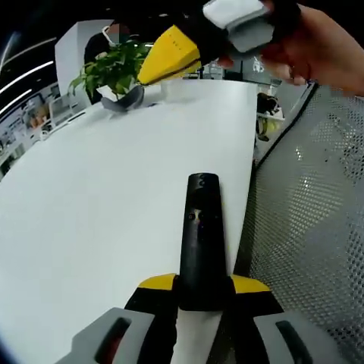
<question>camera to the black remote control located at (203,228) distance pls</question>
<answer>Around 12.7 cm.</answer>
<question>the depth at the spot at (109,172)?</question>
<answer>Around 25.0 cm.</answer>
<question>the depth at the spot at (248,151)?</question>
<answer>Around 25.3 cm.</answer>
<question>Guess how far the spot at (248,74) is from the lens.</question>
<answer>Around 473.6 cm.</answer>
